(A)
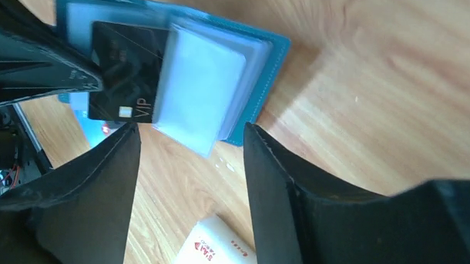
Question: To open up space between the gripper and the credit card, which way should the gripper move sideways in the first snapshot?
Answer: right

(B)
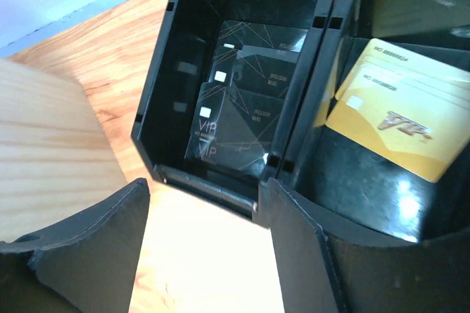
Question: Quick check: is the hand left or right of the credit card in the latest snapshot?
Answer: left

